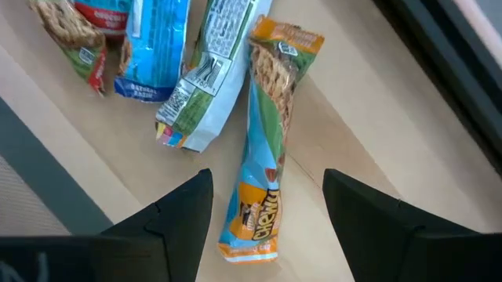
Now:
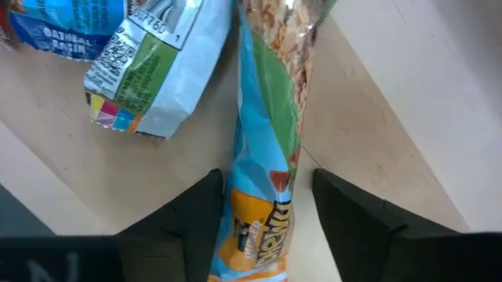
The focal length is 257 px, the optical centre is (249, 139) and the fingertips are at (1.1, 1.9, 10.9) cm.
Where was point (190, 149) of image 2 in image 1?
[214, 160]
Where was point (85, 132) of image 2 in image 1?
[146, 150]
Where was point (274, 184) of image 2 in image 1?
[267, 177]
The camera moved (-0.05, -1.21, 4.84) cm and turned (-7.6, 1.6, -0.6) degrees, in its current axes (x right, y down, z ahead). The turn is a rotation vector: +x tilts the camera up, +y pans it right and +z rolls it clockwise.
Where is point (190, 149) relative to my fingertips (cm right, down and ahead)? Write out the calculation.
Same point in image 1: (214, 160)
Lens distortion: small
Without the rotation = (214, 160) rotated by (7.6, -1.6, 0.6) degrees = (207, 125)
Shift in y = 125 − 149 = -24 px
Pixels from centre = 125 − 139 = -14 px
Depth = (focal length × move down − pixels from centre × move ahead) / shift = (257 × (-1.21) − (-14) × 4.84) / (-24) = (-310.97 − (-67.76)) / (-24) = -243.21 / (-24) = 10.1 cm
Right of the camera = (x − centre x) × depth / focal length = (190 − 249) × 10.1 / 257 = -2.3 cm
Down from the camera = (y − centre y) × depth / focal length = (149 − 139) × 10.1 / 257 = 0.4 cm
From the fingertips = (right, down, depth) − fingertips = (-2.3, 0.4, 10.1) − (1.1, 1.9, 10.9) = (-3.4, -1.5, -0.8) cm
Between the fingers? maybe
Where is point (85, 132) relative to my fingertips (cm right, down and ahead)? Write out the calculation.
Same point in image 1: (146, 150)
Lens distortion: small
Without the rotation = (146, 150) rotated by (7.6, -1.6, 0.6) degrees = (137, 115)
Shift in x = 137 − 85 = 52 px
Pixels from centre = 137 − 249 = -112 px
Depth = (focal length × move right − pixels from centre × move ahead) / shift = (257 × (-0.05) − (-112) × 4.84) / 52 = (-12.85 − (-542.08)) / 52 = 529.23 / 52 = 10.2 cm
Right of the camera = (x − centre x) × depth / focal length = (85 − 249) × 10.2 / 257 = -6.5 cm
Down from the camera = (y − centre y) × depth / focal length = (132 − 139) × 10.2 / 257 = -0.3 cm
From the fingertips = (right, down, depth) − fingertips = (-6.5, -0.3, 10.2) − (1.1, 1.9, 10.9) = (-7.6, -2.2, -0.7) cm
Between the fingers? no
